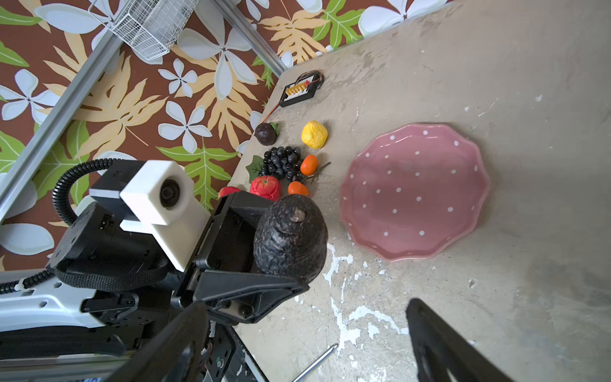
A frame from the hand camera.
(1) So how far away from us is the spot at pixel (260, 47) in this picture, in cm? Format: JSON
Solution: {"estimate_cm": 76.6}
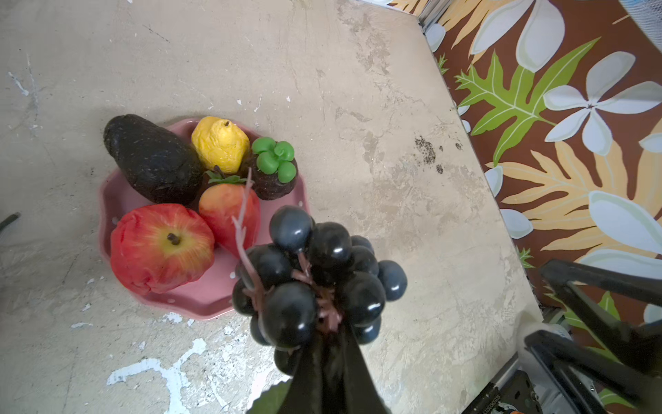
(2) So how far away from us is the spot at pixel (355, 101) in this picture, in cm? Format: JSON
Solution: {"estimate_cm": 40.5}
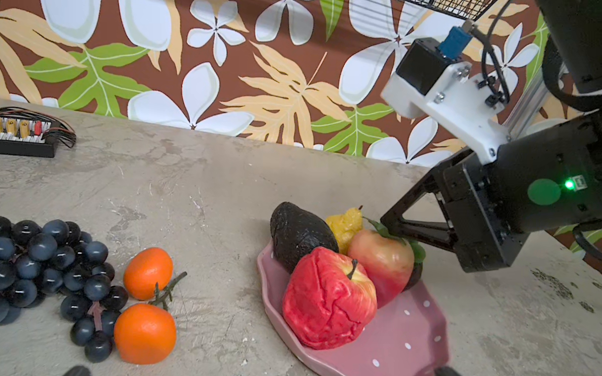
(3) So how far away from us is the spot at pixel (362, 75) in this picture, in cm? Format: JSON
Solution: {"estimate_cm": 69.2}
